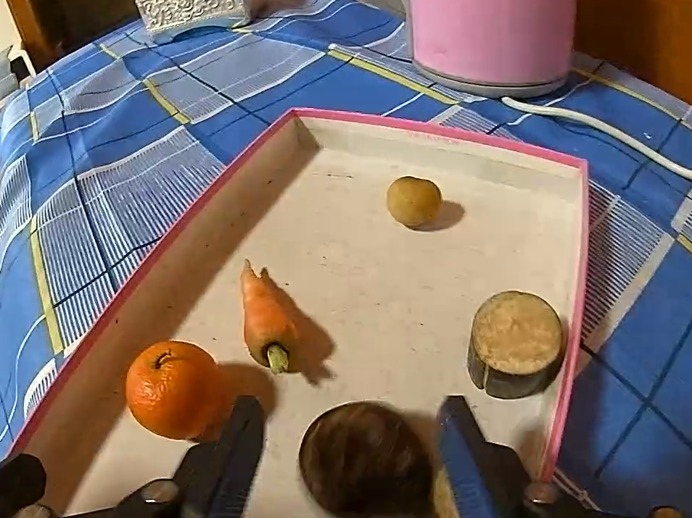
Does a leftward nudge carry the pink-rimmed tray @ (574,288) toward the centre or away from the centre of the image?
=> Toward the centre
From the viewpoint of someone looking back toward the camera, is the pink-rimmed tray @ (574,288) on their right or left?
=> Left
